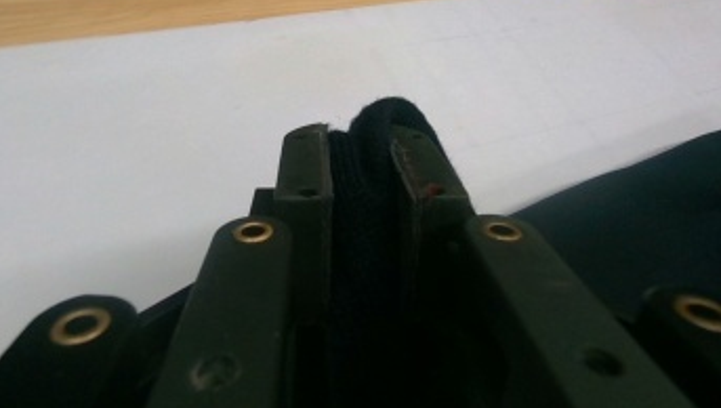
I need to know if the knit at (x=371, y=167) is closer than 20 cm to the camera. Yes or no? Yes
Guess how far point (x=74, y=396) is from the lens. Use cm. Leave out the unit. 4.9
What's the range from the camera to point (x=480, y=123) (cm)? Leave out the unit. 31.7
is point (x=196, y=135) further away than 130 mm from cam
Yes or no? Yes
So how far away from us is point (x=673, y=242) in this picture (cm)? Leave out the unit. 27.1
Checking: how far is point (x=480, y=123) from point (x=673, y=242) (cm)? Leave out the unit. 13.2
